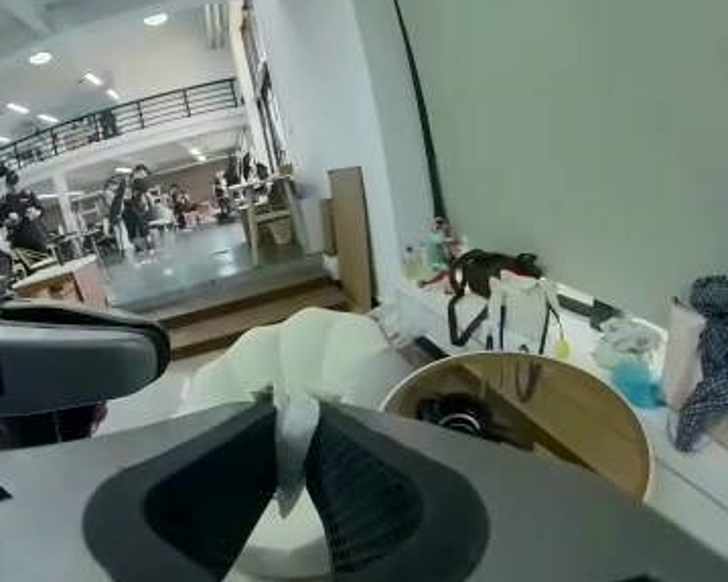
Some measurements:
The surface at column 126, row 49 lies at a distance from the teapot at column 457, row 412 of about 20.4 ft.
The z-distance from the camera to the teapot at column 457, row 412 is 1.6 ft.
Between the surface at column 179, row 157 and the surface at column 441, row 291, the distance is 16.2 ft.
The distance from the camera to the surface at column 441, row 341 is 5.0 ft.
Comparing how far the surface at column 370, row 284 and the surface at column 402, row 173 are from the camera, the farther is the surface at column 370, row 284.
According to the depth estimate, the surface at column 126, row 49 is 10.2 ft from the camera.
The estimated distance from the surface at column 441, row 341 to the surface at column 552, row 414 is 2.1 ft.
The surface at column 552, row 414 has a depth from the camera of 3.1 ft.
